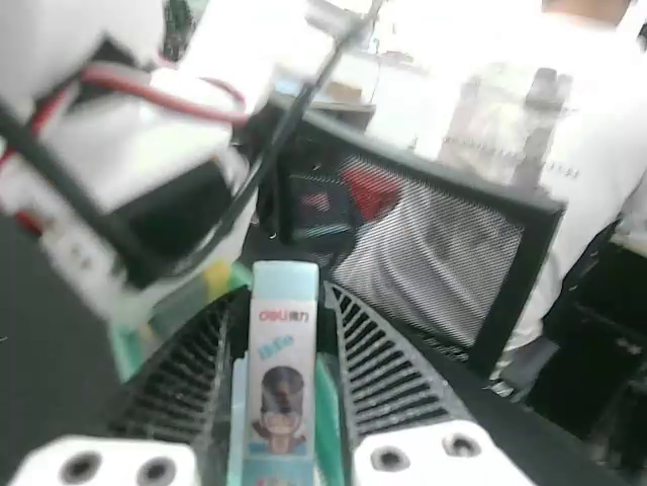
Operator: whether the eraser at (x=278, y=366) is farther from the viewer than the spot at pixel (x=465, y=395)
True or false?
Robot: false
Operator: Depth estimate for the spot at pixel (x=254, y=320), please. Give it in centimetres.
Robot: approximately 12.0 cm
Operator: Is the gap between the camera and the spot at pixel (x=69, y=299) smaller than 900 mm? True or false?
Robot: true
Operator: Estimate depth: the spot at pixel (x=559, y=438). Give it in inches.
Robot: approximately 16.3 in
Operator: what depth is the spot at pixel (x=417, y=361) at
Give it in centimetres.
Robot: approximately 9.9 cm
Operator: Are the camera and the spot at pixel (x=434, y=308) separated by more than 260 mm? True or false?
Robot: true
